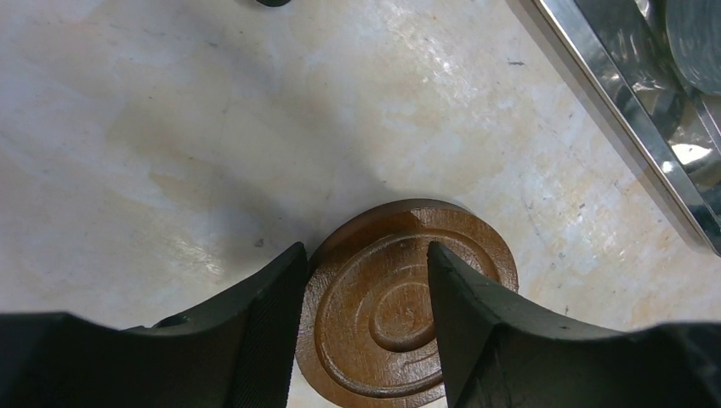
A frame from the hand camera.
The z-distance from the camera to the coaster at column 400, row 314 is 167 mm.
From the coaster at column 400, row 314 to pixel column 482, row 84 it is 106 mm.
Pixel column 482, row 84 appears at a camera distance of 151 mm.
